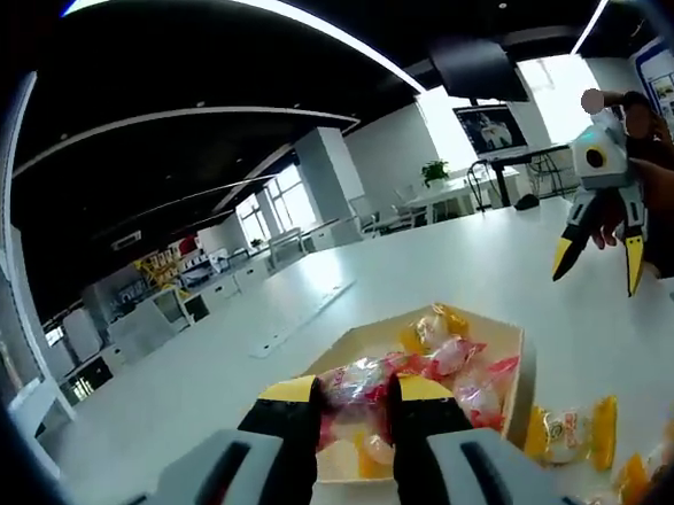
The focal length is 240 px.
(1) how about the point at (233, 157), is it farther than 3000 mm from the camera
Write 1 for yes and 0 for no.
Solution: 1
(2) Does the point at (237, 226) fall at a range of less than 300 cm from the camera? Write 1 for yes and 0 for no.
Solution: 0
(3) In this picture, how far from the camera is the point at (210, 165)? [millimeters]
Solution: 3824 mm
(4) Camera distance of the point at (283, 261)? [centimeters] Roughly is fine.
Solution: 268 cm
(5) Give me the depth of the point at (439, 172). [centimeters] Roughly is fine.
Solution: 260 cm
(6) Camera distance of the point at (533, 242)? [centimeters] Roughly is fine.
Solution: 34 cm
